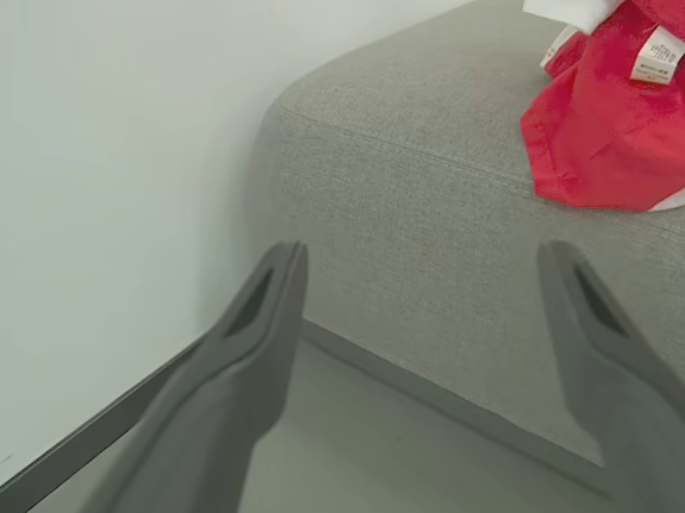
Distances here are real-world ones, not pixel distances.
Question: What's the spatial distance between the spot at pixel (490, 498) and the spot at pixel (637, 173)? Round it. Use a full sentence.
Answer: The Euclidean distance from the spot at pixel (490, 498) to the spot at pixel (637, 173) measures 0.36m.

Question: How far from the camera would you say the spot at pixel (490, 498) is? Round it. Use a full sentence.
Answer: The z-distance from the camera to the spot at pixel (490, 498) is 0.57m.

Question: Tell me the depth offset from the spot at pixel (637, 173) to the spot at pixel (16, 83). Round it. Use a full sentence.
Answer: The spot at pixel (16, 83) is farther from the camera than the spot at pixel (637, 173) by 0.09m.

Question: Please estimate how far the spot at pixel (298, 415) lies from the spot at pixel (380, 52). Round it. Use a full sentence.
Answer: The actual distance between the spot at pixel (298, 415) and the spot at pixel (380, 52) is close to 0.39m.

Question: Is it the spot at pixel (298, 415) or the spot at pixel (380, 52) that's closer to the camera? Use a full sentence.
Answer: Of the spot at pixel (298, 415) and the spot at pixel (380, 52), nearest the camera position is the spot at pixel (380, 52).

Question: What's the range from the camera to the spot at pixel (543, 216)? Round it. Use a full sentence.
Answer: The spot at pixel (543, 216) appears at a camera distance of 0.39m.

